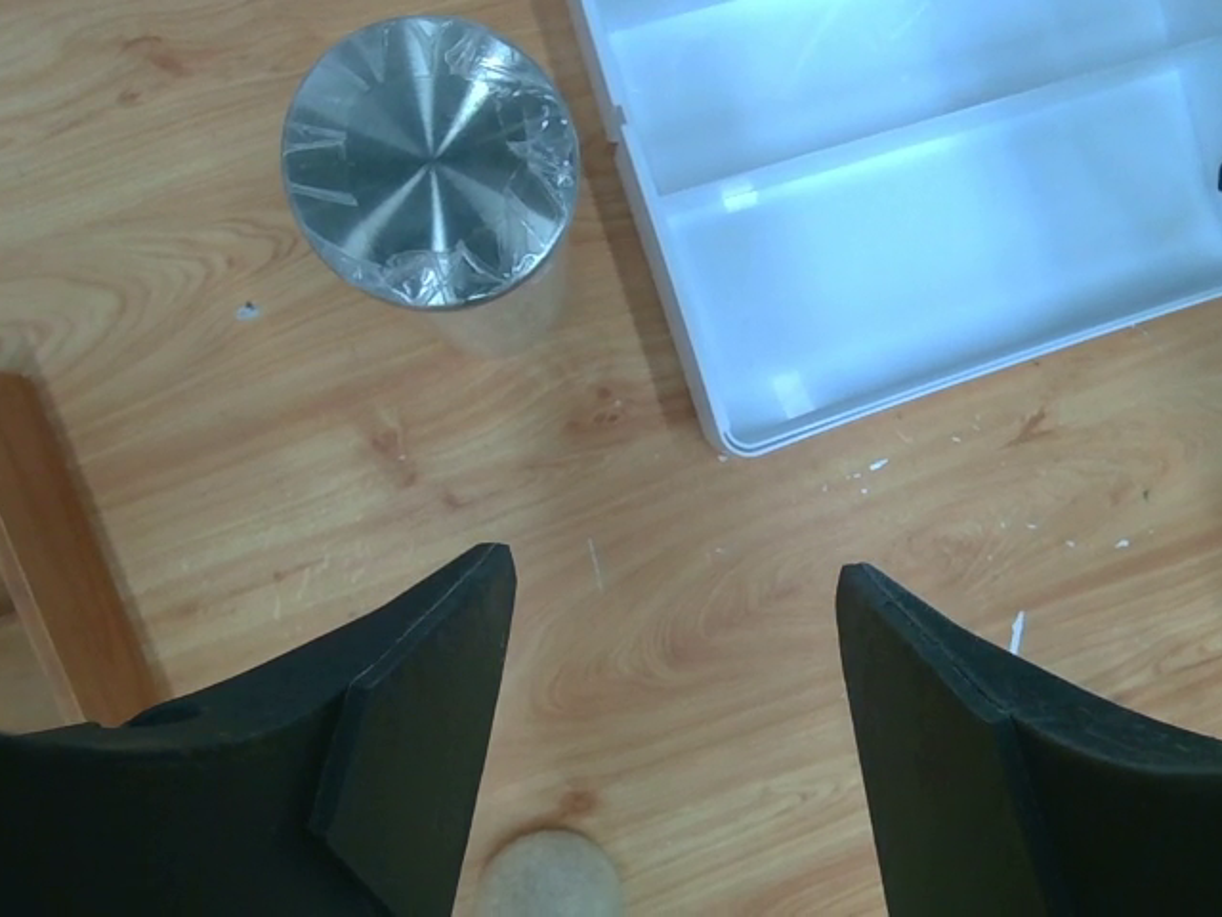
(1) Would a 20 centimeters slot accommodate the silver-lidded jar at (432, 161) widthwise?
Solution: yes
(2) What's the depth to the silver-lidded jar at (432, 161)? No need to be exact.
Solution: Around 19 centimeters.
